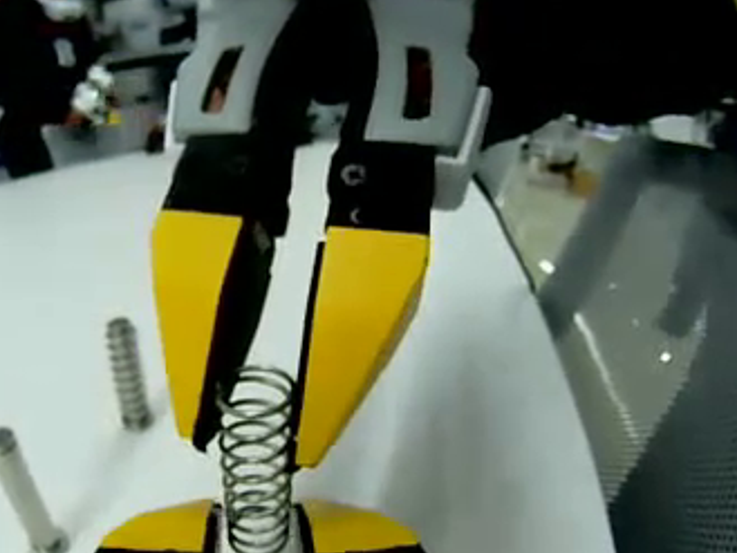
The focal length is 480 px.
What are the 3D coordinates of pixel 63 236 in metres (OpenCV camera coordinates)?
(-0.381, -0.053, 0.511)

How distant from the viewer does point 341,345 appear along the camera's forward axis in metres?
0.09

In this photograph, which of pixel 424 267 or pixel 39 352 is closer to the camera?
pixel 424 267

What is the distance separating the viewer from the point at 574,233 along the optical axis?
0.38 m

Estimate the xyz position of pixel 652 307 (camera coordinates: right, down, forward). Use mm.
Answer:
(232, 24, 333)

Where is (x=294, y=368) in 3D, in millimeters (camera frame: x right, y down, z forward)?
(-43, 54, 276)

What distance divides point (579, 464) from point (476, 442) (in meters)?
0.06

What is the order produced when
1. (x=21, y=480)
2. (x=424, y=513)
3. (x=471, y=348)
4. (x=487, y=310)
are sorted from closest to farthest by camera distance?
(x=21, y=480)
(x=424, y=513)
(x=471, y=348)
(x=487, y=310)

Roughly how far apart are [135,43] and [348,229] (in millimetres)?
3262

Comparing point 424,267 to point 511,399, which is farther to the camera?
point 511,399

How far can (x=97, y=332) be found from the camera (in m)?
0.29

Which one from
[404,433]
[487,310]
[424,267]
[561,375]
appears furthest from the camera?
[487,310]

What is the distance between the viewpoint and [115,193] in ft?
2.50

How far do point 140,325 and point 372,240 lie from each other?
275mm

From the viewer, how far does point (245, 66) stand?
0.11 metres

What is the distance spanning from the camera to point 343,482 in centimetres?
19.2

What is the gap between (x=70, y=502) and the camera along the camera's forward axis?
154 mm

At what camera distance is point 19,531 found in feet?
0.43

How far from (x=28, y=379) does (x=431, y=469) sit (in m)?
0.24

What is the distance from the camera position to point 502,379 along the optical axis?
0.28 meters

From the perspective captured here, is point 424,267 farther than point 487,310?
No

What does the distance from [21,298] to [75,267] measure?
81 mm

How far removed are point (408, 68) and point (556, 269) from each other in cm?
31.8
